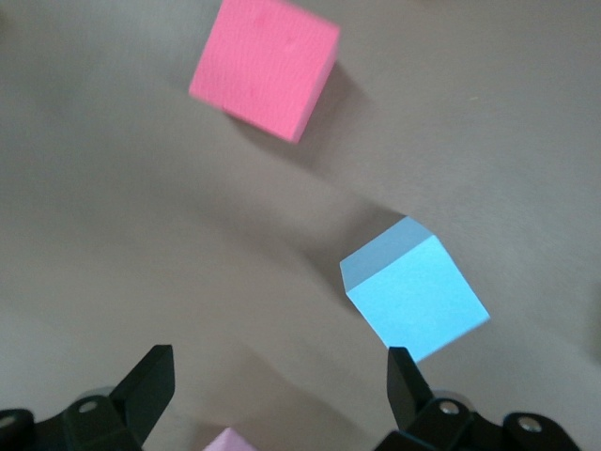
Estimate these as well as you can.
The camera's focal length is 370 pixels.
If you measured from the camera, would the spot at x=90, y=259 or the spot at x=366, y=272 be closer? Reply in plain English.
Looks like the spot at x=366, y=272.
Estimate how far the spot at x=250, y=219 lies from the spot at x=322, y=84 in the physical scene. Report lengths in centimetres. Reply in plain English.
approx 10.3 centimeters
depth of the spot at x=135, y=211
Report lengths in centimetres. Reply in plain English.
The depth is 26.1 centimeters.
